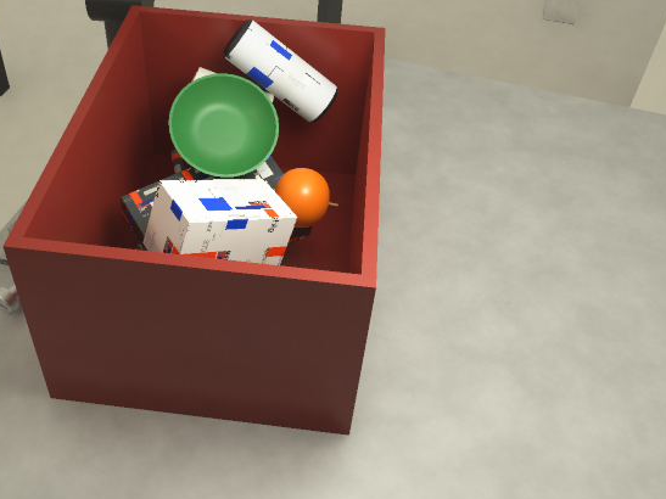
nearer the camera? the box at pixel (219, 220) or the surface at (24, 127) The box at pixel (219, 220)
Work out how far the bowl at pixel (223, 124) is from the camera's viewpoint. Approximately 83.4 cm
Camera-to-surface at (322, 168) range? Approximately 101.8 cm
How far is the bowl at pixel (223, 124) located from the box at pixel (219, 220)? Approximately 20.8 cm
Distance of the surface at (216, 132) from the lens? Approximately 83.0 cm
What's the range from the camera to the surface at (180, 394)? Approximately 72.9 cm
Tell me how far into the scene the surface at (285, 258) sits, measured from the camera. Approximately 90.6 cm
